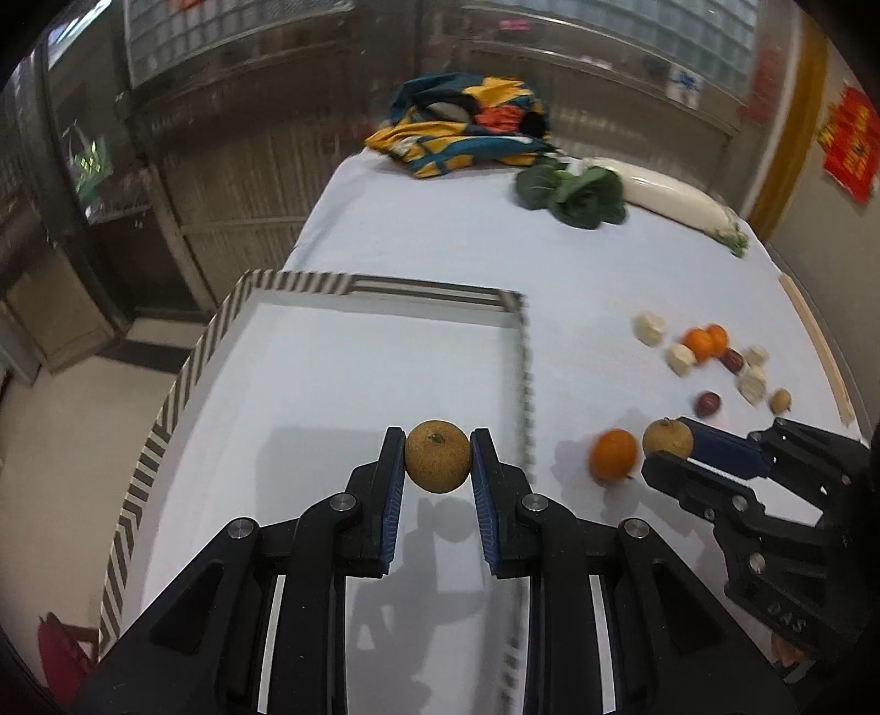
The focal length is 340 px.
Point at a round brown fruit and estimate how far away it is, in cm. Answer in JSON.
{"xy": [438, 447], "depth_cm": 10.6}
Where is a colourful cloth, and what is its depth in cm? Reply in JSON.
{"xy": [435, 145], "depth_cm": 40.5}
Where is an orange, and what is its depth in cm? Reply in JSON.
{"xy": [615, 450], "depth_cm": 17.1}
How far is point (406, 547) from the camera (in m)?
0.16
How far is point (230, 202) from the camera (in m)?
0.71
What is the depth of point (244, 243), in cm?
82.2
